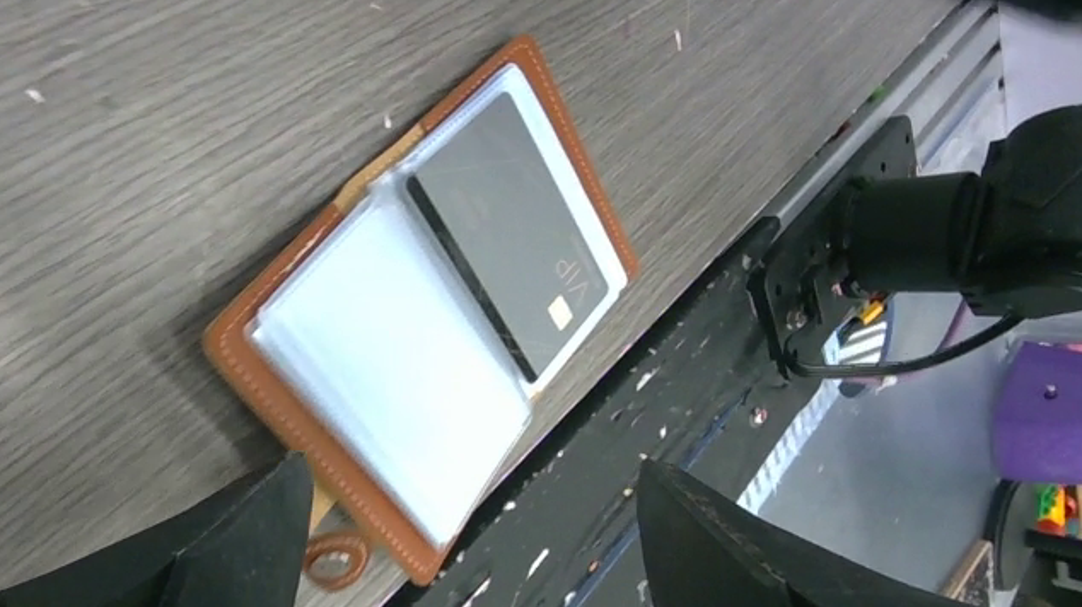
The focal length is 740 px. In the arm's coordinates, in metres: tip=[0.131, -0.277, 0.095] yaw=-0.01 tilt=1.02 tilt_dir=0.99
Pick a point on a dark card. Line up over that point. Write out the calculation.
Dark card: pixel (482, 186)
Spot straight below the gripper: (315, 440)
Gap right in the picture ≈ 0.064 m
Gap up in the picture ≈ 0.076 m
Picture right, in the arm's axes = (cos(yaw), sin(yaw)) = (cos(-0.01), sin(-0.01)) = (1.000, -0.010)
Picture up, in the arm's axes = (-sin(yaw), cos(yaw)) = (0.010, 1.000)
Move = gap right * picture right + gap up * picture up = 0.064 * (1.000, -0.010) + 0.076 * (0.010, 1.000) = (0.065, 0.075) m
New position = tip + move = (0.131, -0.277) + (0.065, 0.075) = (0.196, -0.202) m
Length of the move = sqrt(0.065^2 + 0.075^2) = 0.099 m
Lined up before moving (within 0.02 m)? 0.099 >= 0.02, so no
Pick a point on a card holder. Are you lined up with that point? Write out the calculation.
Card holder: pixel (275, 394)
Spot straight below the gripper: (315, 440)
Gap right in the picture ≈ -0.011 m
Gap up in the picture ≈ 0.013 m
Picture right, in the arm's axes = (cos(yaw), sin(yaw)) = (cos(-0.01), sin(-0.01)) = (1.000, -0.010)
Picture up, in the arm's axes = (-sin(yaw), cos(yaw)) = (0.010, 1.000)
Move = gap right * picture right + gap up * picture up = -0.011 * (1.000, -0.010) + 0.013 * (0.010, 1.000) = (-0.011, 0.013) m
New position = tip + move = (0.131, -0.277) + (-0.011, 0.013) = (0.120, -0.264) m
Length of the move = sqrt((-0.011)^2 + 0.013^2) = 0.017 m
Lined up (within 0.02 m)? 0.017 < 0.02, so yes
